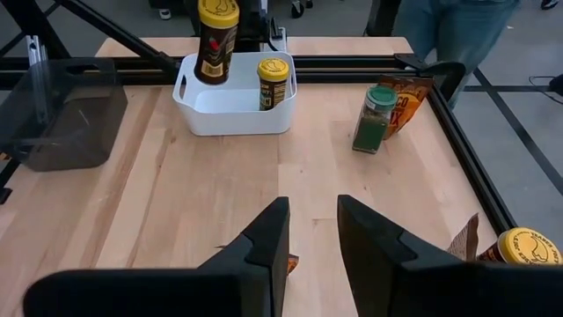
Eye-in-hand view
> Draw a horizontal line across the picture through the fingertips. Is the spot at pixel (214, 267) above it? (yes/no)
no
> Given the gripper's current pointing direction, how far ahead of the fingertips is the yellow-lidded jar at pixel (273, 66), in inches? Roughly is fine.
14 inches
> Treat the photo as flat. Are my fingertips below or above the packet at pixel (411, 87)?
below
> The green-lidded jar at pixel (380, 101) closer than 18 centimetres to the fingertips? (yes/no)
no
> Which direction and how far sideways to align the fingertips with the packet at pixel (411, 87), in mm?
right 181 millimetres
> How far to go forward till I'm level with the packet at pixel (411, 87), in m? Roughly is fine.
0.34 metres
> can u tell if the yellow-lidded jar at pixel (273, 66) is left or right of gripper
left
